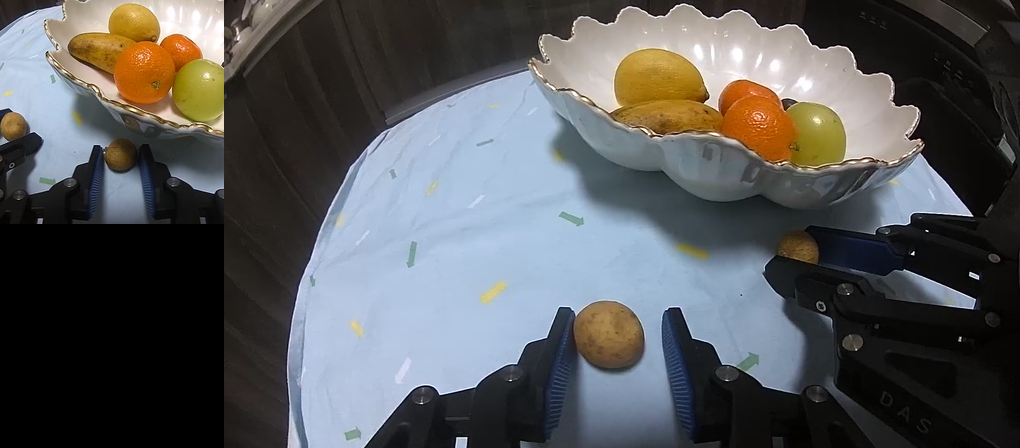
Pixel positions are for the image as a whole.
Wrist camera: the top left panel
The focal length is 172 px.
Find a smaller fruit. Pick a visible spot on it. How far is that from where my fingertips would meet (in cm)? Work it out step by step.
Where the fingertips would meet: at (121, 152), depth ≈ 12.9 cm
Smaller fruit: at (120, 154), depth ≈ 11.0 cm
Forward = object depth - fingertip depth = 11.0 - 12.9 = -1.9 cm
Right of the fingertips ≈ -0.1 cm
Down from the fingertips ≈ -0.4 cm
Straight-line distance = sqrt(forward^2 + right^2 + down^2) = sqrt((-1.9)^2 + (-0.1)^2 + (-0.4)^2) = 1.9 cm
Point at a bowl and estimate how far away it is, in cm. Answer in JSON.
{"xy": [215, 133], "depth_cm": 6.9}
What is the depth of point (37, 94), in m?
0.168
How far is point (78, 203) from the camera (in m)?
0.067
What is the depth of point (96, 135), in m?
0.138
